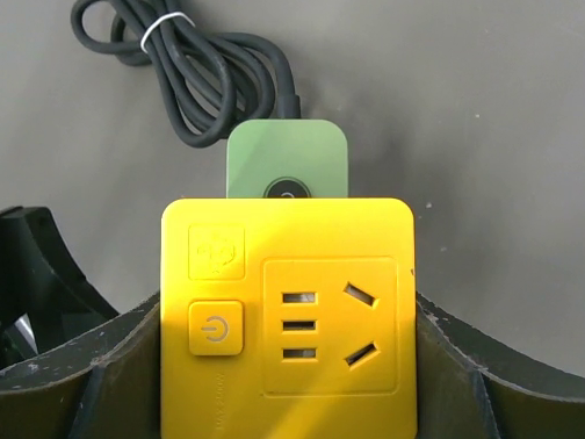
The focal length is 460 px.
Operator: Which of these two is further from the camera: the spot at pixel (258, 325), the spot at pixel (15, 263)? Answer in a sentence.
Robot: My answer is the spot at pixel (15, 263).
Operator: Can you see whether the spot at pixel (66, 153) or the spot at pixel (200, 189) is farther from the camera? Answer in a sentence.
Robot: The spot at pixel (66, 153) is the farther one.
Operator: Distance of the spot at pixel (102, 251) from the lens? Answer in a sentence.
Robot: Its depth is about 32.9 cm.
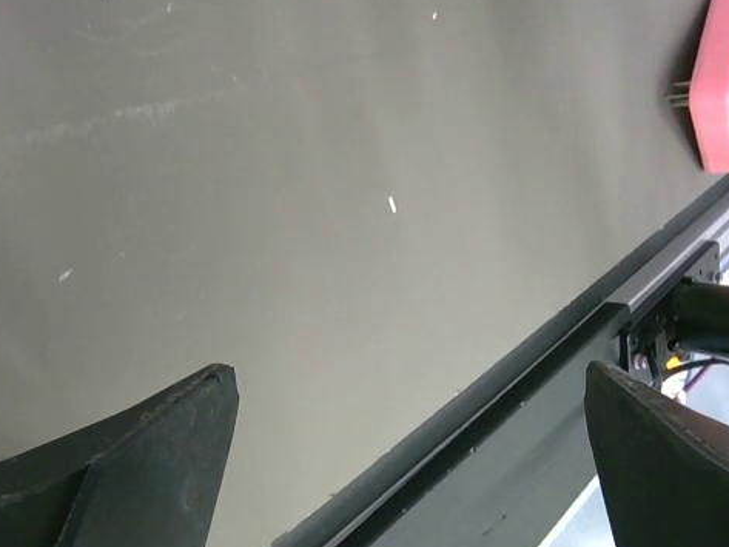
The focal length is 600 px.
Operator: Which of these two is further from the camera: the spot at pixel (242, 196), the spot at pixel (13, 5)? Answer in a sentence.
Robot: My answer is the spot at pixel (242, 196).
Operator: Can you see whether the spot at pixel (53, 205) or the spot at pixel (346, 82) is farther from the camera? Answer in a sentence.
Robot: The spot at pixel (346, 82) is the farther one.
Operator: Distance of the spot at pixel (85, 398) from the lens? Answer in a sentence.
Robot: Its depth is about 20.0 cm.
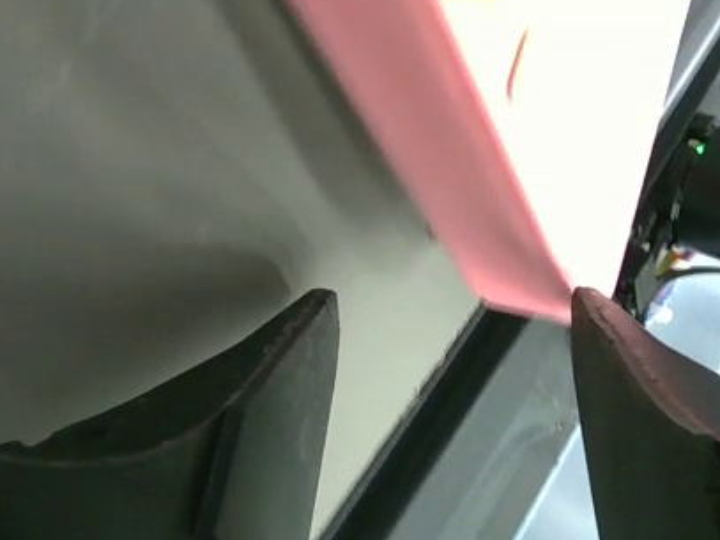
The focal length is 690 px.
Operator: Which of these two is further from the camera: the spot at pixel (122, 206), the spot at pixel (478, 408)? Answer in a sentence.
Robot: My answer is the spot at pixel (478, 408).
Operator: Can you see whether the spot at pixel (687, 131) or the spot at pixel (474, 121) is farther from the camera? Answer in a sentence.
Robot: The spot at pixel (687, 131) is the farther one.
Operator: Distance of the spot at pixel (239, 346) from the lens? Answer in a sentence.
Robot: Its depth is about 11.3 cm.
